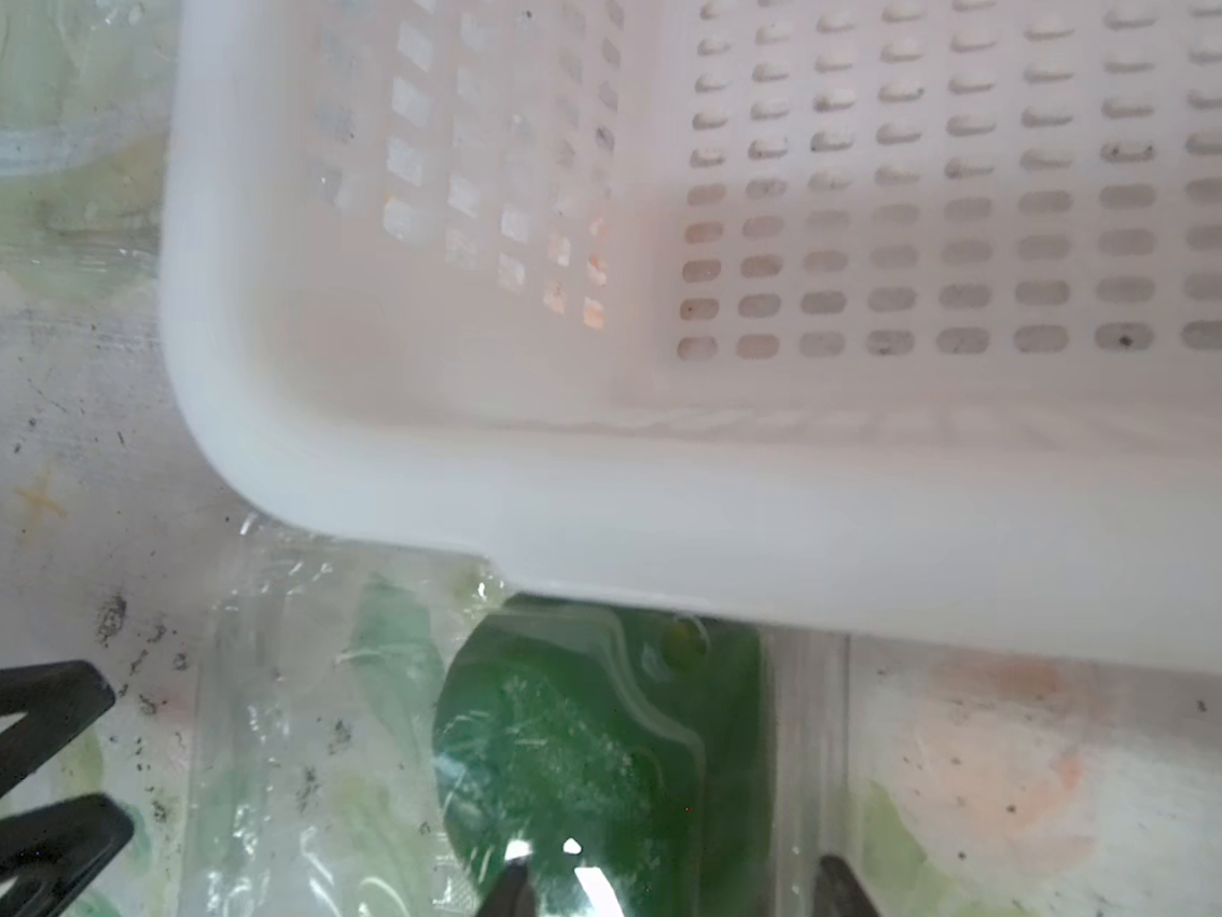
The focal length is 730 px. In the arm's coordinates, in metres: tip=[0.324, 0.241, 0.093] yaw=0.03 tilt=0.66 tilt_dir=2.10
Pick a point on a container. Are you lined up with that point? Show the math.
Container: pixel (956, 223)
Where the gripper would land if lowered vertically: (793, 739)
Gap right in the picture ≈ 0.039 m
Gap up in the picture ≈ 0.113 m
Picture right, in the arm's axes = (cos(yaw), sin(yaw)) = (cos(0.03), sin(0.03)) = (1.000, 0.030)
Picture up, in the arm's axes = (-sin(yaw), cos(yaw)) = (-0.030, 1.000)
Move = gap right × picture right + gap up × picture up = 0.039 × (1.000, 0.030) + 0.113 × (-0.030, 1.000) = (0.036, 0.114) m
Goal = tip + move = (0.324, 0.241) + (0.036, 0.114) = (0.360, 0.355) m
Length of the move = √(0.036² + 0.114²) = 0.120 m
Lined up (within 0.02 m)? 0.120 ≥ 0.02, so no
